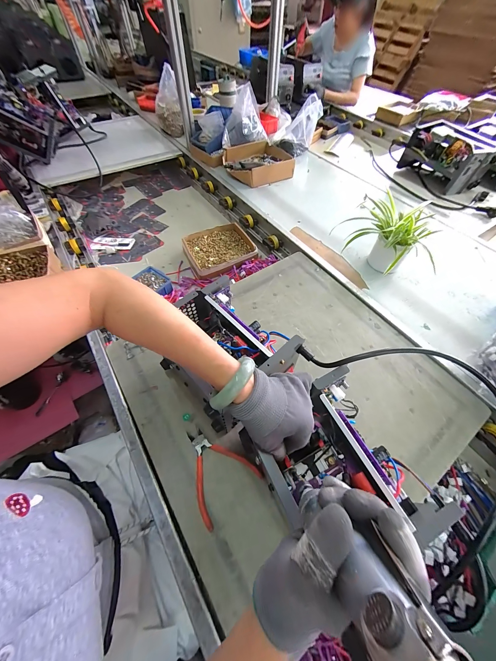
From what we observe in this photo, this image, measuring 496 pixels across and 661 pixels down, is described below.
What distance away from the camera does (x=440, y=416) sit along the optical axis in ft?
1.585

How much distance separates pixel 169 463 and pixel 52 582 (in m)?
0.245

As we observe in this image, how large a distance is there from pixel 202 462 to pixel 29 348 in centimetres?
32.8

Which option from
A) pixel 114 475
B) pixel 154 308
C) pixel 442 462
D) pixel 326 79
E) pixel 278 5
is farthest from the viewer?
pixel 326 79

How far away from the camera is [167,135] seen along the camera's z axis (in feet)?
4.213

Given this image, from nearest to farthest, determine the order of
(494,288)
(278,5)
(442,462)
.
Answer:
(442,462) → (494,288) → (278,5)

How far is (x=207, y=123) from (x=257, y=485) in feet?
4.490

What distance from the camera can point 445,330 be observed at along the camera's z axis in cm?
58.5

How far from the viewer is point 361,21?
132.3cm

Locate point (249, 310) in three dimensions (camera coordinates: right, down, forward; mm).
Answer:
(4, -55, 632)

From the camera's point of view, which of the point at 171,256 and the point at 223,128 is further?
the point at 223,128

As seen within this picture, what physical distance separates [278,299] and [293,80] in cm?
162.0

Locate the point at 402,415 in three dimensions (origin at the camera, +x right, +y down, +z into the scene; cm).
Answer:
(30.9, 16.8, 48.8)

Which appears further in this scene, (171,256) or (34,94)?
(34,94)

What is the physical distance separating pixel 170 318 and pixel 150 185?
44.77 inches

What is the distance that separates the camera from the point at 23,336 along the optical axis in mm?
214

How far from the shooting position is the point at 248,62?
1913mm

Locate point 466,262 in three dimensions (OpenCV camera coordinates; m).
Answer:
(0.654, -0.206, 0.703)

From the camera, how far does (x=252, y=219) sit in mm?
886

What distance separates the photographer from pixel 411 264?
68.6cm

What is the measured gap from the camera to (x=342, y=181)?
99.6 centimetres

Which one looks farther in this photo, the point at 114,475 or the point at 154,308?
the point at 114,475

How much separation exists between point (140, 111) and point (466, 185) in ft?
6.167
